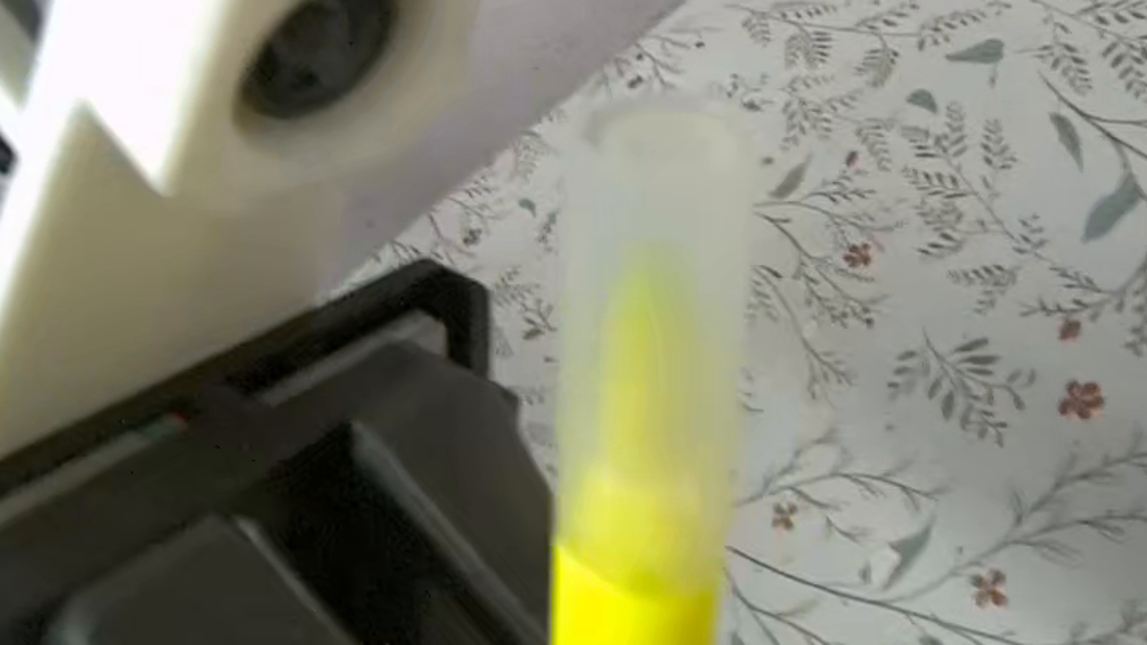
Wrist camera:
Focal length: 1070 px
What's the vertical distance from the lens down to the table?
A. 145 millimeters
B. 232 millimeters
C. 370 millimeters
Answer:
C.
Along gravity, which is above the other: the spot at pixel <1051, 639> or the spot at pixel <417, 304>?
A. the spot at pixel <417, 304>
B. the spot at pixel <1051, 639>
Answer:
A.
